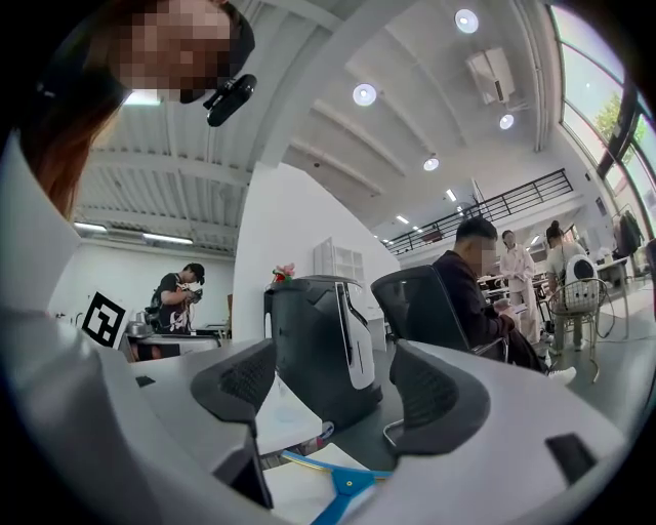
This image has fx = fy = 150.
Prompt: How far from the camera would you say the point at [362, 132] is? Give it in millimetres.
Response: Maybe 4035 millimetres.

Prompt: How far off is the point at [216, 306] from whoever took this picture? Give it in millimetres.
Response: Roughly 3615 millimetres from the viewpoint.

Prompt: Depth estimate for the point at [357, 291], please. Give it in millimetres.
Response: About 1169 millimetres.

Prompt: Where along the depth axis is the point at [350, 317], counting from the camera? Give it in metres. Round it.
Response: 1.04 metres, roughly.

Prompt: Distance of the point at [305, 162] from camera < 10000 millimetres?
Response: Yes

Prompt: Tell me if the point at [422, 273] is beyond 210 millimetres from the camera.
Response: Yes

